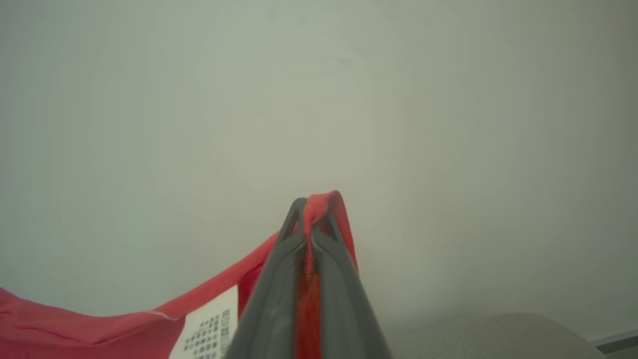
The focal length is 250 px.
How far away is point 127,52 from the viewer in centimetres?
39.4

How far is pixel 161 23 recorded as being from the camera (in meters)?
0.380

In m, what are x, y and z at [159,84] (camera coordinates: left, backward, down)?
(0.270, -0.405, -0.192)

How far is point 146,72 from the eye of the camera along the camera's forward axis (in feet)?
1.318

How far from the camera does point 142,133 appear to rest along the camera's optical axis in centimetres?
42.9

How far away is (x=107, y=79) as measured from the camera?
0.406 metres

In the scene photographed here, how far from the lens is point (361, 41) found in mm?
360

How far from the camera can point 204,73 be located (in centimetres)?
40.0

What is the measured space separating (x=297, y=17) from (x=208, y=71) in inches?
6.53

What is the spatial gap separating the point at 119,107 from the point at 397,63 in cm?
47.0

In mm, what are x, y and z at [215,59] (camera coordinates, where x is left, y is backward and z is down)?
(169, -392, -225)

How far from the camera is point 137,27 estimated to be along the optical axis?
38.3cm

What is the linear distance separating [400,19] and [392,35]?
2.4cm

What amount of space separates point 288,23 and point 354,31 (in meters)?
0.099

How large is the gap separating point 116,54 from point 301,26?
0.315m

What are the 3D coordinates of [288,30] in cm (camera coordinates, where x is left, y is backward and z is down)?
(4.8, -36.7, -25.4)

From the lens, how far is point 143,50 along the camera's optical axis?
392 mm
